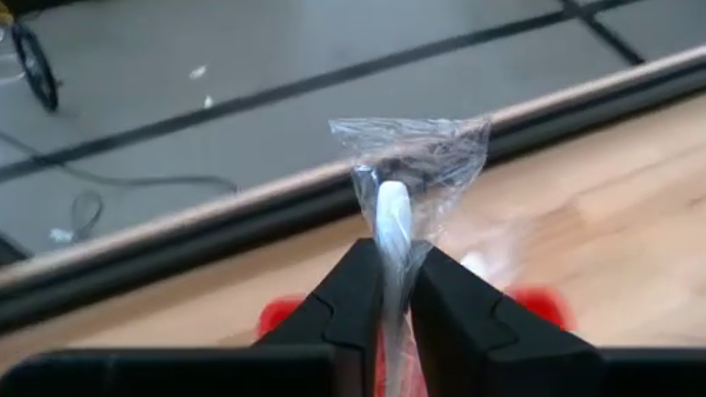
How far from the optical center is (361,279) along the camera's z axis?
8.3 cm

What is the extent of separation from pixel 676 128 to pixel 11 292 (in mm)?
387

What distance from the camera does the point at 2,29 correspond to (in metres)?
1.72

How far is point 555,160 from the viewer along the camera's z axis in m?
0.27

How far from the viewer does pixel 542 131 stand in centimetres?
26.5

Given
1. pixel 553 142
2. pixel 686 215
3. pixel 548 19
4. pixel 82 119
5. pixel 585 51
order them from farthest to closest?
1. pixel 548 19
2. pixel 585 51
3. pixel 82 119
4. pixel 553 142
5. pixel 686 215

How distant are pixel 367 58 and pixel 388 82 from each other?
0.493ft

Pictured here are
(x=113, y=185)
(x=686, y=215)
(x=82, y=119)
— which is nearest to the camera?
(x=686, y=215)

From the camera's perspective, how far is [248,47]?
1.67 m

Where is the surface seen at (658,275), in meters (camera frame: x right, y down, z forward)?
(0.155, 0.039, 0.226)

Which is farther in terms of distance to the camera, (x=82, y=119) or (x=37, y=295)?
(x=82, y=119)

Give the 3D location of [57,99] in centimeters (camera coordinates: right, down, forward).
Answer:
(-102.2, -34.1, 152.2)

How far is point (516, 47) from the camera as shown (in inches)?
63.63

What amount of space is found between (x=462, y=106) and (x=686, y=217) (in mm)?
1268

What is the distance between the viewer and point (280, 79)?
156.4cm

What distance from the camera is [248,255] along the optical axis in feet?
0.79

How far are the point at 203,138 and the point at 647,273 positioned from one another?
136.3 centimetres

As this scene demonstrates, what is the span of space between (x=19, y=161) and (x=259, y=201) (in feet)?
5.00

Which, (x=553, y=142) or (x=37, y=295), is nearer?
(x=37, y=295)

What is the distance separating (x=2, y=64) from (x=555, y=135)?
6.632ft

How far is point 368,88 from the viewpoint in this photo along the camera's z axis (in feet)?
4.98

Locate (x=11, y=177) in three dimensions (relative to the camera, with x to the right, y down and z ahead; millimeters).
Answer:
(-1049, -66, 1360)

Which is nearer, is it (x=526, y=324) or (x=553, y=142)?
(x=526, y=324)
